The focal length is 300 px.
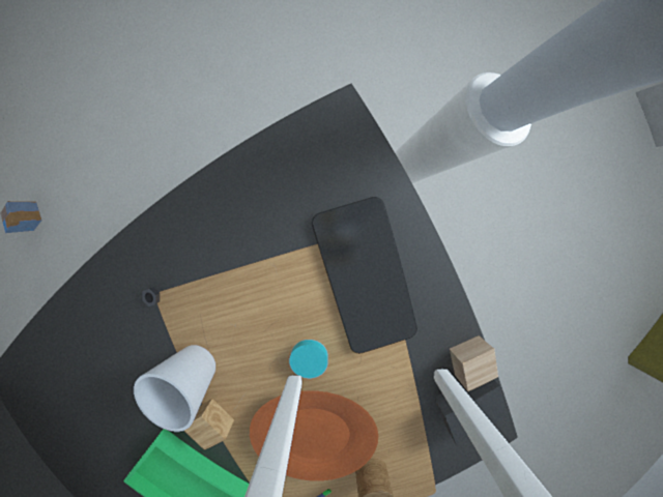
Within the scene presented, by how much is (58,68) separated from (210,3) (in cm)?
103.4

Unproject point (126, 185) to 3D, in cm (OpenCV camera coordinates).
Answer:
(-90.5, -27.7, 110.0)

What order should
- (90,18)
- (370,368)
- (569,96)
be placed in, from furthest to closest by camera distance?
(90,18), (370,368), (569,96)

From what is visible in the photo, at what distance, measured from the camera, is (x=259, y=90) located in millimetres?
1071

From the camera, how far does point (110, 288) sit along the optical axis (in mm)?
307

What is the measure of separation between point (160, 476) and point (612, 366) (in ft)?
7.67

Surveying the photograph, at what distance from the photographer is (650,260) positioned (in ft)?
3.85

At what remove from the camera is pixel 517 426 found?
1.26 meters

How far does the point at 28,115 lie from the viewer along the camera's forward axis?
1.03m

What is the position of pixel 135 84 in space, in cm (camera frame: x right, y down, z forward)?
(-91.6, -76.6, 104.9)

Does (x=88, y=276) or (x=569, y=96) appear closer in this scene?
(x=569, y=96)

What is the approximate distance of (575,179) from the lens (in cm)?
112.0

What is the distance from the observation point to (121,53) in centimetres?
102.5

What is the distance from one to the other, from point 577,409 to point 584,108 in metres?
1.80

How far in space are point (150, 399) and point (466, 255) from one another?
1.18 m

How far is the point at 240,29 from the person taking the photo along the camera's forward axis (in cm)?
103.5

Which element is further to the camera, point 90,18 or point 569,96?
point 90,18

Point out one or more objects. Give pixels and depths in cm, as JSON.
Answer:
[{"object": "cube", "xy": [210, 425], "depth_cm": 28.5}, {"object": "block", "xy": [473, 362], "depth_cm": 28.0}, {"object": "cup", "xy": [166, 398], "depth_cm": 26.2}, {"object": "phone", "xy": [365, 274], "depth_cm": 30.0}, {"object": "box", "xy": [483, 399], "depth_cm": 28.3}, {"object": "nut", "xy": [154, 295], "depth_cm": 29.8}]
